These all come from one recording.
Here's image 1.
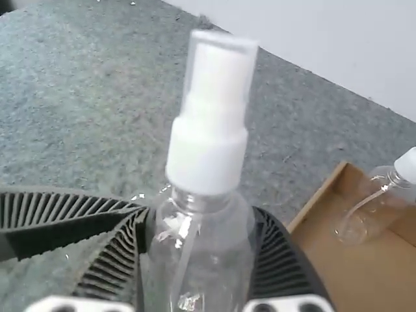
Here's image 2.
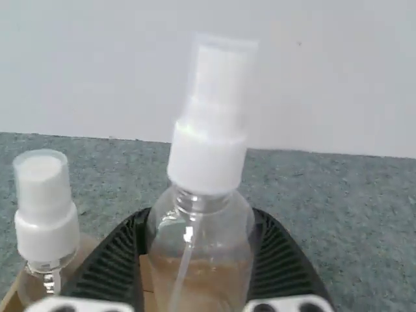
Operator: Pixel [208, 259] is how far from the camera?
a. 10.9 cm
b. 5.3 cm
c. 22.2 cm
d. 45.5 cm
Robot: a
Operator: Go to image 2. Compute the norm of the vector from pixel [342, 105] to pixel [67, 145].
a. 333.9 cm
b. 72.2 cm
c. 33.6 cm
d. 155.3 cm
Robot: c
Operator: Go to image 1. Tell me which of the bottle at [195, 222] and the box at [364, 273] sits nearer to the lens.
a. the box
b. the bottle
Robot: b
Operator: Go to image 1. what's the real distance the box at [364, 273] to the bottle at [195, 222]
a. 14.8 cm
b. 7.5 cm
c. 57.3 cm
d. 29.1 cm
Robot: d
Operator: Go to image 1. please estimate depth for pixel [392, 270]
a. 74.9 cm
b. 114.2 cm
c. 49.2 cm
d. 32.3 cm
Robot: d
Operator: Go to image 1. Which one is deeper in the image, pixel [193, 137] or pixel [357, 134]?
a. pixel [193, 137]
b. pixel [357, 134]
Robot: b
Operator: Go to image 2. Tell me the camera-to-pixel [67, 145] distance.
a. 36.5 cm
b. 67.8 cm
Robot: a
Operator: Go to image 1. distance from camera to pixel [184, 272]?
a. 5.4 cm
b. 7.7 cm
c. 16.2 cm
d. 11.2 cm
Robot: d
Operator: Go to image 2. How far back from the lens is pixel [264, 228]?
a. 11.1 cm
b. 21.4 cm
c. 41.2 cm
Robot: a
